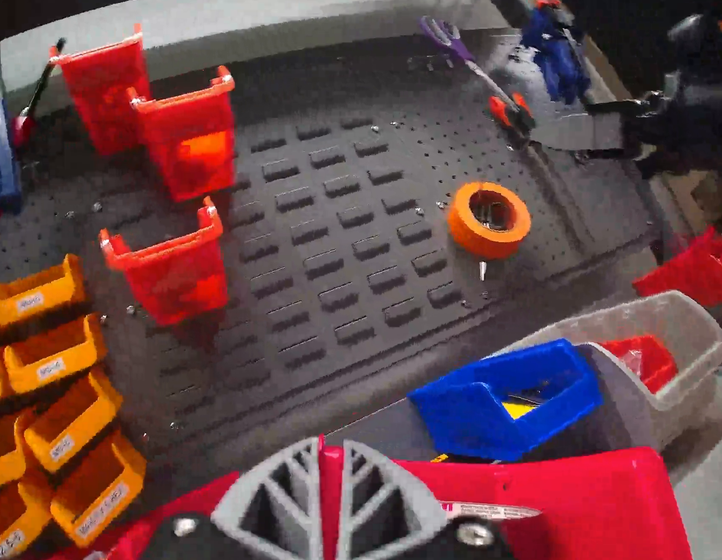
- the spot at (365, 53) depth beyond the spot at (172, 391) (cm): 26.0
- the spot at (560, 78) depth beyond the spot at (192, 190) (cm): 19.4
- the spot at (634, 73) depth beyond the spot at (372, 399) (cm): 8.3
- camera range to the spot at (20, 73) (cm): 65.2
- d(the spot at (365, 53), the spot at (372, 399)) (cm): 57.3
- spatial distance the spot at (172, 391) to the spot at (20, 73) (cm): 69.6
